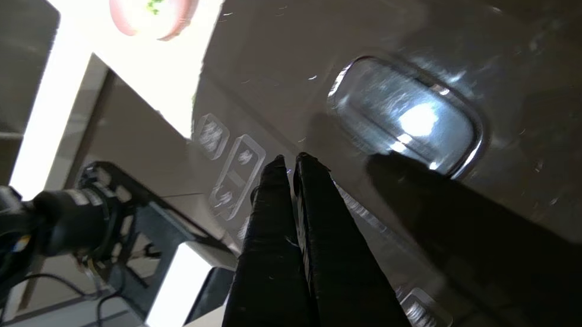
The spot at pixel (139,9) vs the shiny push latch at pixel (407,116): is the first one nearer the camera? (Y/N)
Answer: N.
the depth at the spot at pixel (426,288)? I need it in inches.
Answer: About 6.0 inches.
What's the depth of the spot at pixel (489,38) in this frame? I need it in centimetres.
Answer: About 13.9 centimetres.
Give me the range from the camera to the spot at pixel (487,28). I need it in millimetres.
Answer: About 140 millimetres.
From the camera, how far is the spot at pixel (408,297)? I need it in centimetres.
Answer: About 15.5 centimetres.
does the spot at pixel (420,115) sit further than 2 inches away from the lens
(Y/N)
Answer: Y.
